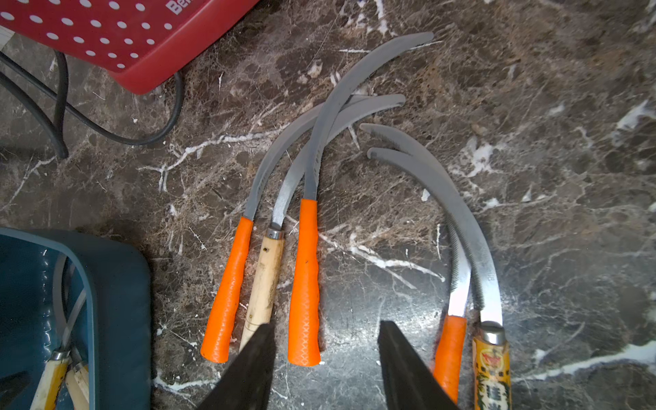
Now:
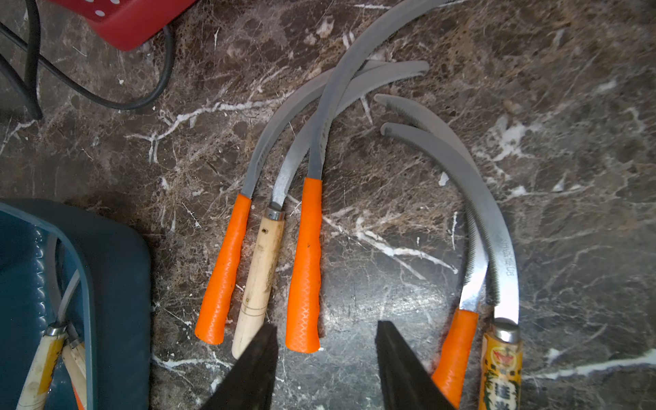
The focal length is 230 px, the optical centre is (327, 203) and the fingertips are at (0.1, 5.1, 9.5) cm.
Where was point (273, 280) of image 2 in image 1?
[275, 297]
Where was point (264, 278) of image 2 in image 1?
[266, 294]
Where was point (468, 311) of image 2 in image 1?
[457, 317]
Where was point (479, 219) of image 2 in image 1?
[459, 230]
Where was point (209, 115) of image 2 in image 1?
[214, 147]
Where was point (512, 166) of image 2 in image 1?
[484, 181]
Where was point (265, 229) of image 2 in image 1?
[267, 248]
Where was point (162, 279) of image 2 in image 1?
[169, 301]
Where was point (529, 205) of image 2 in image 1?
[503, 215]
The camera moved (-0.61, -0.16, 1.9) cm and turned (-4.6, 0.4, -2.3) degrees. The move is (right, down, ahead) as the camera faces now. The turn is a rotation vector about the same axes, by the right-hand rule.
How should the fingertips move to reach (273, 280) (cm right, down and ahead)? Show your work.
In image 1: (275, 297)
Lens distortion: small
Without the rotation = (275, 297) rotated by (4.6, -0.4, 2.3) degrees = (272, 274)
Parallax in y = 274 − 280 = -6 px, too small to triangulate
Estimated depth ≈ 22.9 cm
Right of the camera ≈ -5.3 cm
Down from the camera ≈ 7.2 cm
From the fingertips = (right, down, depth) − fingertips = (-5.3, 7.2, 22.9) − (0.1, 5.1, 9.5) = (-5.4, 2.1, 13.4) cm
Between the fingers? no
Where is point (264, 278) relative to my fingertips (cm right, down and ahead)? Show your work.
In image 1: (266, 294)
Lens distortion: small
Without the rotation = (266, 294) rotated by (4.6, -0.4, 2.3) degrees = (263, 271)
Parallax in y = 271 − 278 = -7 px, too small to triangulate
Estimated depth ≈ 20.5 cm
Right of the camera ≈ -5.6 cm
Down from the camera ≈ 6.2 cm
From the fingertips = (right, down, depth) − fingertips = (-5.6, 6.2, 20.5) − (0.1, 5.1, 9.5) = (-5.7, 1.1, 11.0) cm
Between the fingers? no
